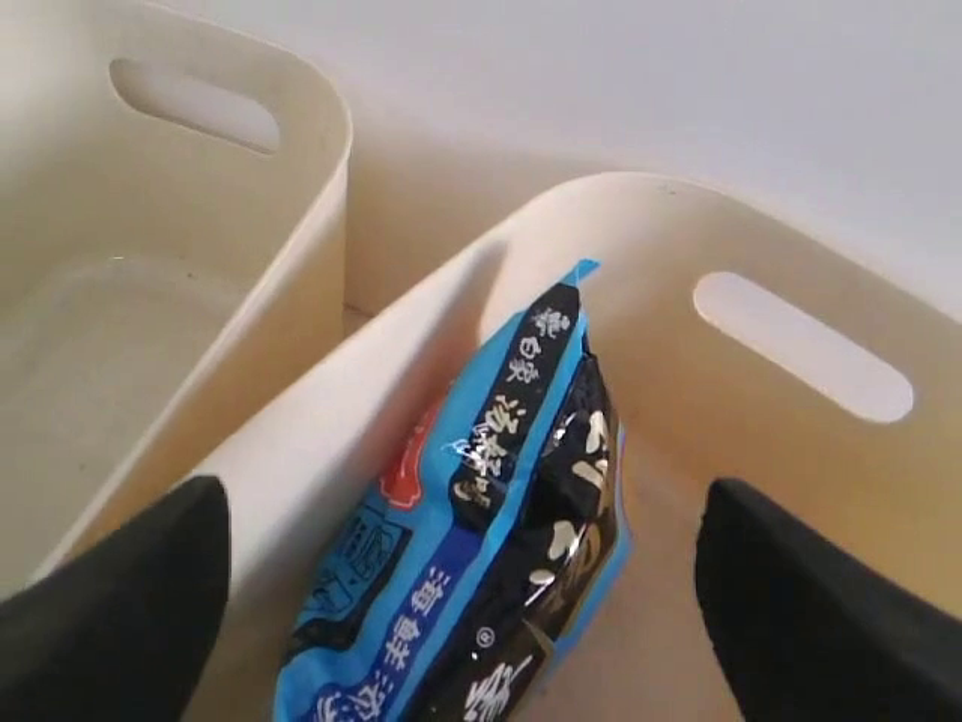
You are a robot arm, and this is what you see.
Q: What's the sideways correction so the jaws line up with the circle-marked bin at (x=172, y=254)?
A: Roughly 0.147 m to the left.
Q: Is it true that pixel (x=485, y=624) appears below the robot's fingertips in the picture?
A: Yes.
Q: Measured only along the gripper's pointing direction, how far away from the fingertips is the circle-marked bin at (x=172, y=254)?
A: 0.255 m in the pointing direction.
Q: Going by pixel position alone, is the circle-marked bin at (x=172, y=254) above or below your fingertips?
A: The circle-marked bin at (x=172, y=254) appears above the fingertips in the picture.
